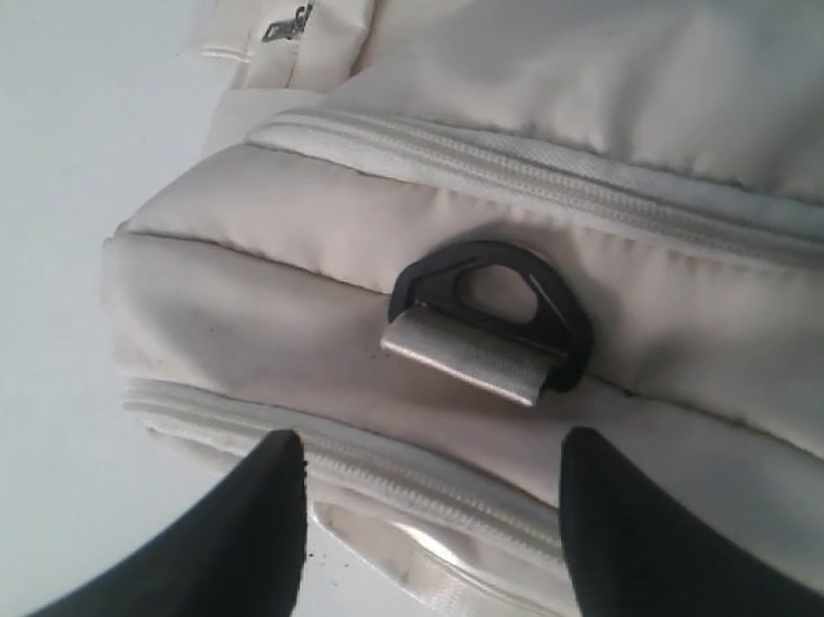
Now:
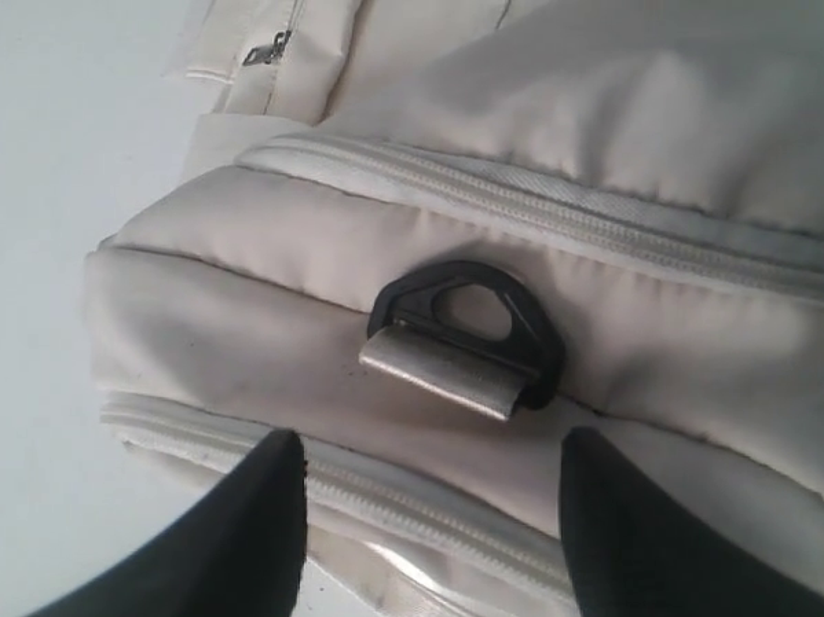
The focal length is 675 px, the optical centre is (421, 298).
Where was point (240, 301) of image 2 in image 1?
[257, 285]
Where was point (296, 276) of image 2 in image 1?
[313, 259]
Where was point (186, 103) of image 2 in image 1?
[202, 83]
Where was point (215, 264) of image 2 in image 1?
[231, 248]
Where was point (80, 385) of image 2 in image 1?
[107, 368]
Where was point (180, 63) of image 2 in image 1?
[195, 42]
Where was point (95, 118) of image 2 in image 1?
[113, 101]
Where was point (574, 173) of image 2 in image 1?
[601, 147]
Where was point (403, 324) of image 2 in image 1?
[425, 307]
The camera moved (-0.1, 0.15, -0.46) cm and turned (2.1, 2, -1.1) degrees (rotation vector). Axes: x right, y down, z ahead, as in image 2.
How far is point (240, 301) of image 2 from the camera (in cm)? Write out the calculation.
Match in image 1: (257, 285)
Lens distortion: small
Corrected for the turn = (257, 285) rotated by (-2.1, -2, 1.1) degrees = (232, 306)
Shift in x = 232 − 240 = -8 px, too small to triangulate
Depth by eye ≈ 18.8 cm
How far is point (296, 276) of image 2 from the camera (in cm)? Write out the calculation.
Match in image 1: (313, 259)
Lens distortion: small
Corrected for the turn = (313, 259) rotated by (-2.1, -2, 1.1) degrees = (289, 281)
Shift in x = 289 − 296 = -7 px, too small to triangulate
Depth by eye ≈ 18.6 cm
